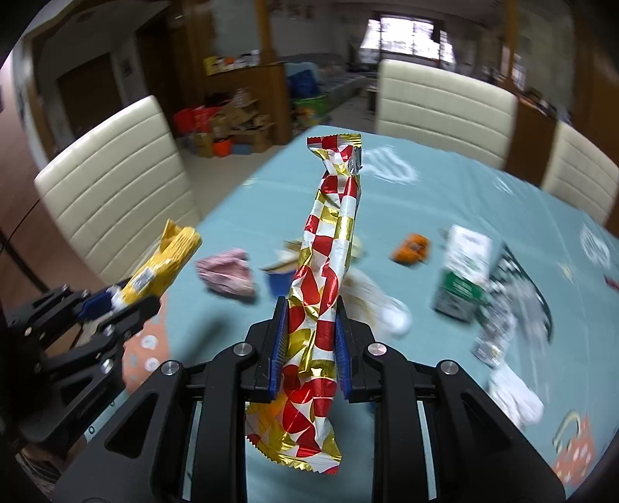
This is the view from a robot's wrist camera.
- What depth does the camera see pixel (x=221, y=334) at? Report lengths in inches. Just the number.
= 8.8
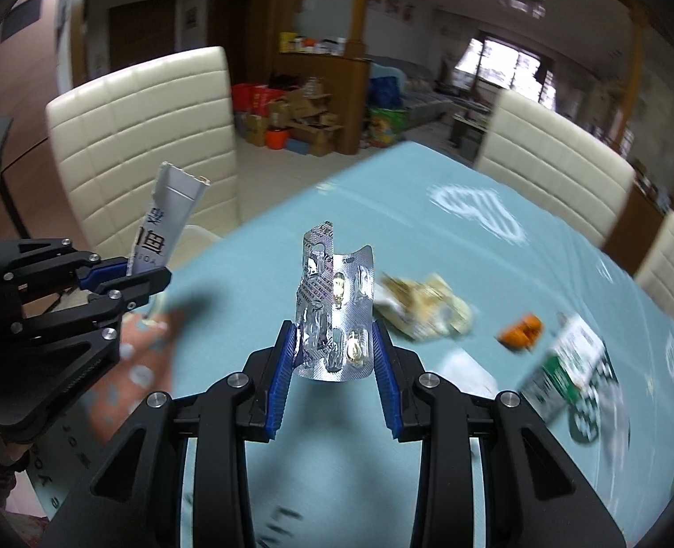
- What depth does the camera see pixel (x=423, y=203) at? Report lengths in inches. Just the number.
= 14.0
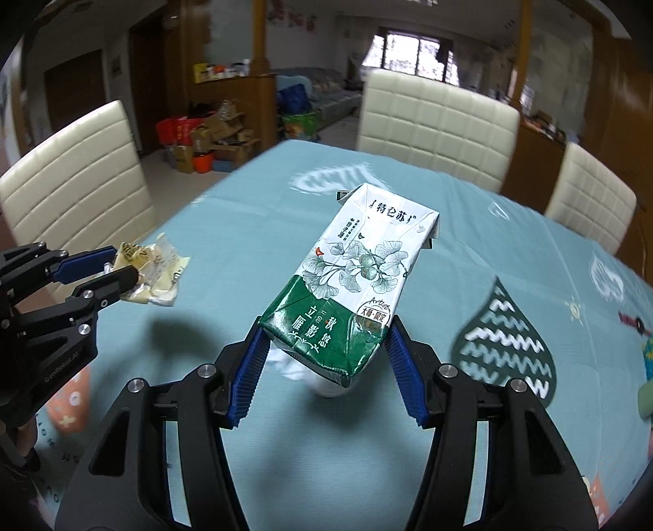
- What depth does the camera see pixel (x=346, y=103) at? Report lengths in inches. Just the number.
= 133.7
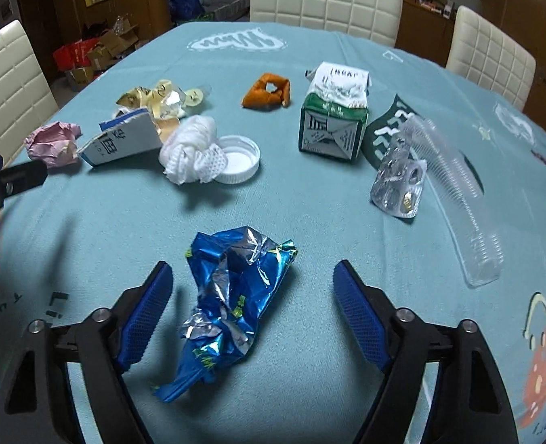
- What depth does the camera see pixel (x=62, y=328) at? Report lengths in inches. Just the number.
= 2.4
